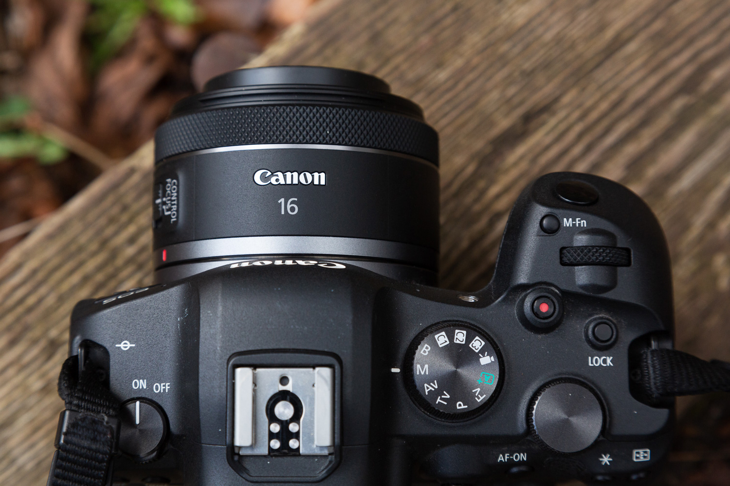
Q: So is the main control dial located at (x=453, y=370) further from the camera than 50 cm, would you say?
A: No.
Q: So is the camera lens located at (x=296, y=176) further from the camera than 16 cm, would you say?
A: Yes.
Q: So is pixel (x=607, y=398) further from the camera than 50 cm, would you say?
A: No.
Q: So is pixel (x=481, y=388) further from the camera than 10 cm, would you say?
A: Yes.
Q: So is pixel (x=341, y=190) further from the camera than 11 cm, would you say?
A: Yes.
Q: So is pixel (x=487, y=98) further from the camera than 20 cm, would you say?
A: Yes.
